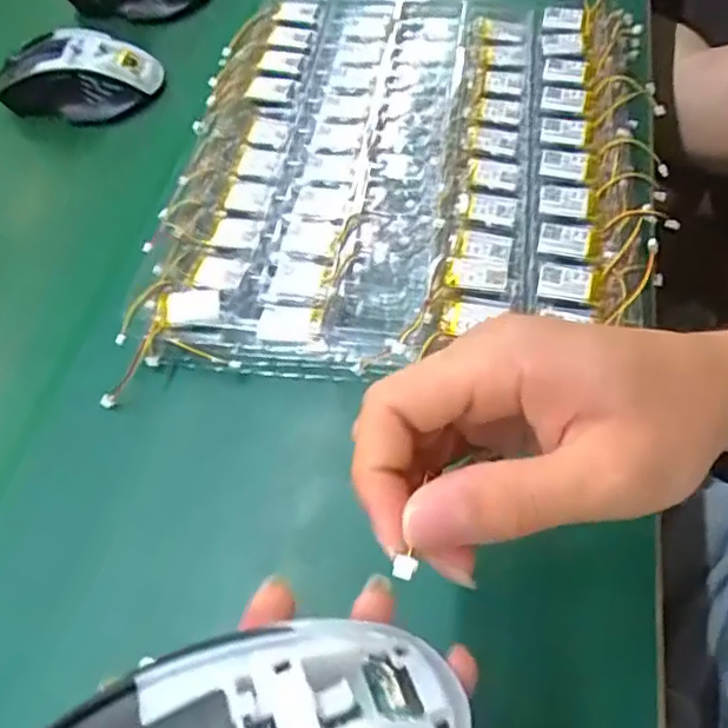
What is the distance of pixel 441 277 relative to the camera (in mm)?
362

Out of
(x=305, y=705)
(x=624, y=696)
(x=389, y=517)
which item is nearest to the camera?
(x=305, y=705)

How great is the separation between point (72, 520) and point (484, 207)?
0.269 meters

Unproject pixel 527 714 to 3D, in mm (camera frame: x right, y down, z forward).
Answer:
(68, 145, 298)

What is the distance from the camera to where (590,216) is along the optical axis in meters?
0.375

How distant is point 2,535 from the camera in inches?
14.24

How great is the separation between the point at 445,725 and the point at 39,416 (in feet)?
0.902

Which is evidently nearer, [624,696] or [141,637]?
[624,696]

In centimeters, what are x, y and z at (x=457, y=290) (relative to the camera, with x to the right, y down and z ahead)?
(4.7, -3.7, 35.2)

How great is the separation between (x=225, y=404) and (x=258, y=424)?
0.070 ft

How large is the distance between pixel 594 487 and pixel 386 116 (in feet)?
1.037

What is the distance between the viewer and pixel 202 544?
344 mm

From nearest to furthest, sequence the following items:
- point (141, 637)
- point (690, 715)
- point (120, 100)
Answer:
point (141, 637)
point (690, 715)
point (120, 100)

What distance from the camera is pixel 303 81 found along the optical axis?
1.492ft

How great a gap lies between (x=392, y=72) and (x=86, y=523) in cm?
32.5

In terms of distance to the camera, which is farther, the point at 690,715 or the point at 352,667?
the point at 690,715

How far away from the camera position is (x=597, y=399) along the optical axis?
19.4 centimetres

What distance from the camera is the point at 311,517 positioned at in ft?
1.072

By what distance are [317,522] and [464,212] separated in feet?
0.613

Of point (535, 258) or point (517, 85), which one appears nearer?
point (535, 258)

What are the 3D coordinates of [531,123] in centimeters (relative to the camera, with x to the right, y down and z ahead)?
(10.3, -14.8, 42.1)

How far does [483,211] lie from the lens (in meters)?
0.389

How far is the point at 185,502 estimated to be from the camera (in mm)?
357
